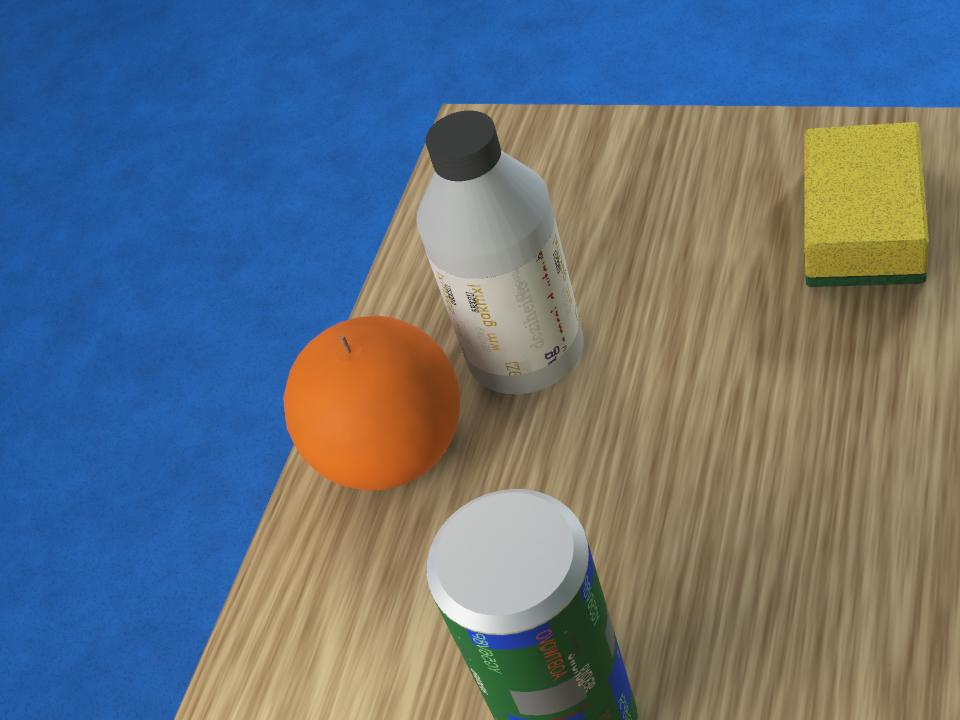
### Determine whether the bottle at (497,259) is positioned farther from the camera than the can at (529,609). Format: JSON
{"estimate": true}

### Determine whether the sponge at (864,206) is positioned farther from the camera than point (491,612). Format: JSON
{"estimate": true}

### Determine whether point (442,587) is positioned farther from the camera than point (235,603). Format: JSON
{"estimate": false}

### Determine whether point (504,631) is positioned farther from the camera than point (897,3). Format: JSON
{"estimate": false}

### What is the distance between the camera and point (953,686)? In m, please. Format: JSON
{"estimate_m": 0.475}

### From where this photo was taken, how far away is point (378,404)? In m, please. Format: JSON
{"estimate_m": 0.540}

